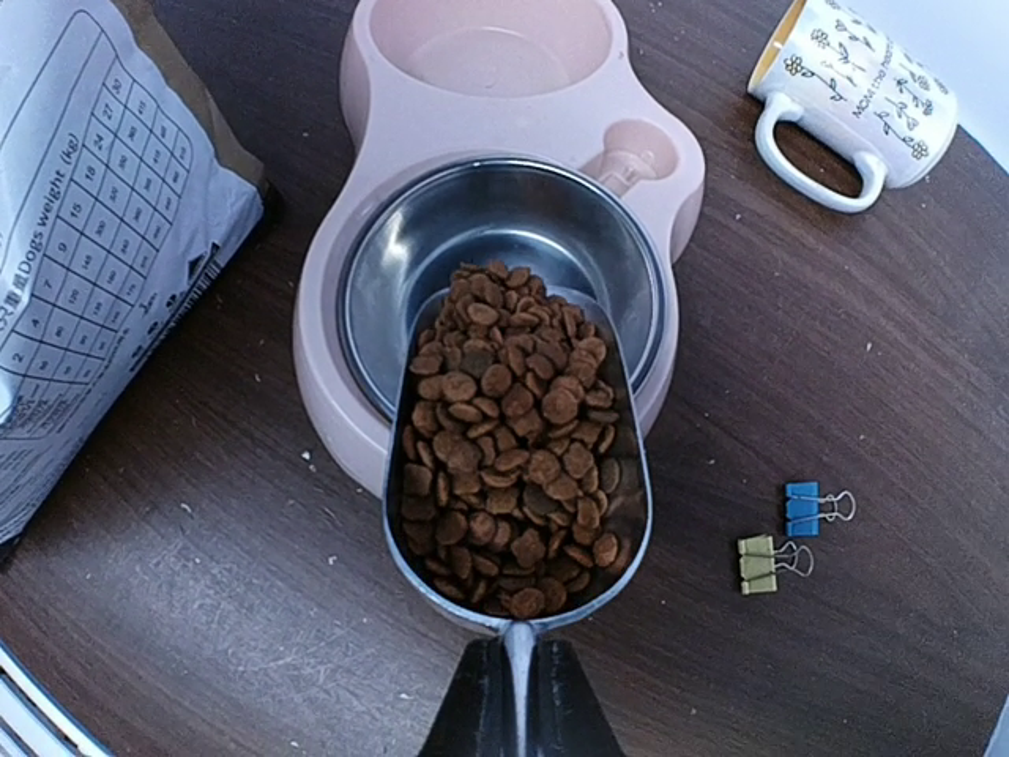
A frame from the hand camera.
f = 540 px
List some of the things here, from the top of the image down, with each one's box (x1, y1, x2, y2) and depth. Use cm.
white mug: [747, 0, 957, 213]; 22.8 cm
pink pet feeder: [295, 0, 705, 495]; 18.4 cm
stainless steel bowl: [337, 158, 668, 420]; 20.3 cm
brown dog kibble: [397, 262, 621, 620]; 11.7 cm
blue binder clip: [785, 483, 856, 538]; 22.1 cm
yellow binder clip: [738, 535, 815, 596]; 21.4 cm

